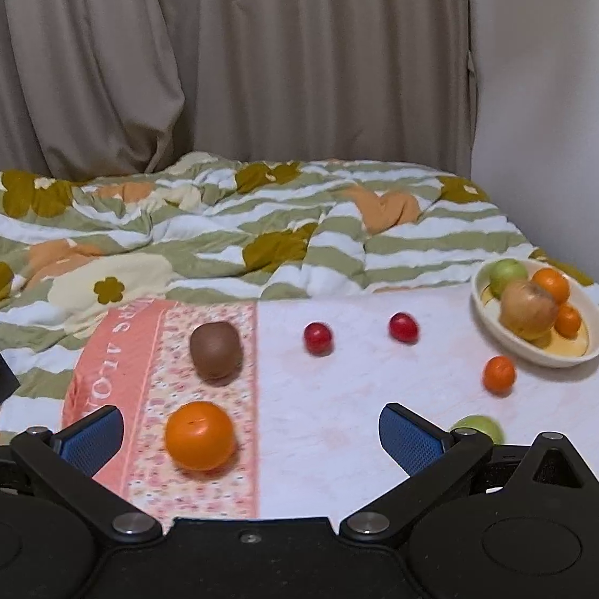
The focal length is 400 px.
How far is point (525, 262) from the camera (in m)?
0.461
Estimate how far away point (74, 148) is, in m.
1.273
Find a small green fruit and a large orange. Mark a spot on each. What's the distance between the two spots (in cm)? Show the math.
Small green fruit: pixel (506, 270), depth ≈ 42.3 cm
Large orange: pixel (200, 431), depth ≈ 30.0 cm
Gap in the image plane ≈ 38.7 cm
Depth gap = 42.3 − 30.0 = 12.3 cm
Total distance = √(gap in the image plane² + depth gap²) = √(38.7² + 12.3²) = 40.6 cm
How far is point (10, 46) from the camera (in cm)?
100.9
